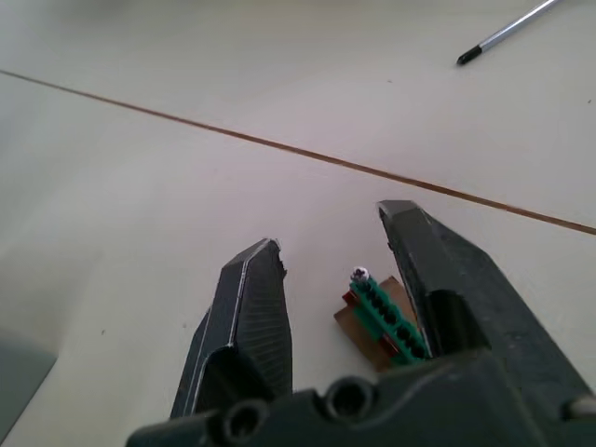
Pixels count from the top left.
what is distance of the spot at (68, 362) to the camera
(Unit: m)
It's about 0.168 m away.

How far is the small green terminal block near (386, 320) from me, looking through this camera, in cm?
Estimated at 12.1 cm.

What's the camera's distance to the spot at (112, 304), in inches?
Its depth is about 7.0 in.

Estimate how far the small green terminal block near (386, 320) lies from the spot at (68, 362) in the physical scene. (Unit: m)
Roughly 0.147 m in a straight line.

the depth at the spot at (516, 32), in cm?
Roughly 20.8 cm.

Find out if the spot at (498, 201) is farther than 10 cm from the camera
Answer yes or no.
Yes.

